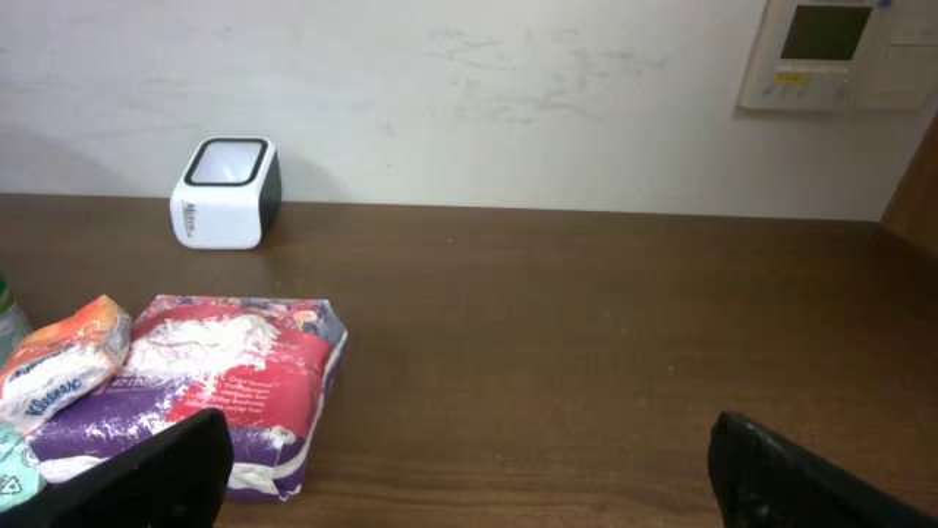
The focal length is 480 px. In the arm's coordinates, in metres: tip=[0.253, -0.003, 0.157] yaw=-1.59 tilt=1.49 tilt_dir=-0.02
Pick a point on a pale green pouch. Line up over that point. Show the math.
Pale green pouch: at (24, 486)
Spot straight below the gripper: below the image
Error right in the image ≈ -0.218 m
Error up in the image ≈ 0.084 m
Image right, in the arm's axes = (cos(yaw), sin(yaw)) = (cos(-1.59), sin(-1.59)) = (-0.019, -1.000)
Image up, in the arm's axes = (-sin(yaw), cos(yaw)) = (1.000, -0.019)
Move = error right · image right + error up · image up = -0.218 · (-0.019, -1.000) + 0.084 · (1.000, -0.019) = (0.088, 0.216) m
Goal = tip + move = (0.253, -0.003) + (0.088, 0.216) = (0.341, 0.213) m
Distance to move = √(0.088² + 0.216²) = 0.233 m
Lined up before moving (within 0.02 m)? 0.233 ≥ 0.02, so no
